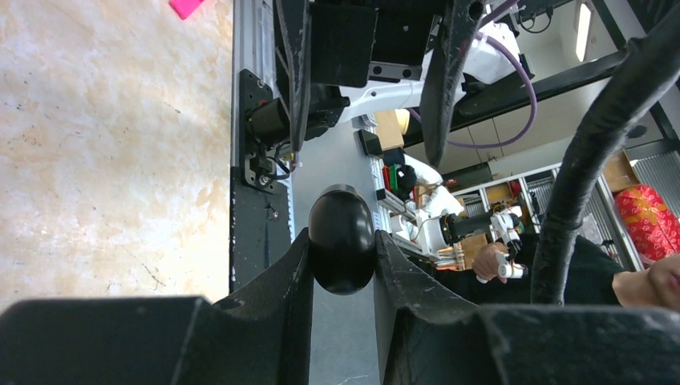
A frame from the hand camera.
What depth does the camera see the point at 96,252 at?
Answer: I'd estimate 28.9 cm.
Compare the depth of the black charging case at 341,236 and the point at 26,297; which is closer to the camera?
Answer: Should be the black charging case at 341,236.
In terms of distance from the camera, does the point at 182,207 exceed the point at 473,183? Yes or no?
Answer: no
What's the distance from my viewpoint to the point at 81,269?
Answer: Somewhere near 27.5 cm.
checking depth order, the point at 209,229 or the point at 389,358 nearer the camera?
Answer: Closer: the point at 389,358
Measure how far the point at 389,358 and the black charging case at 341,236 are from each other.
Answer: Straight line: 4.2 cm.
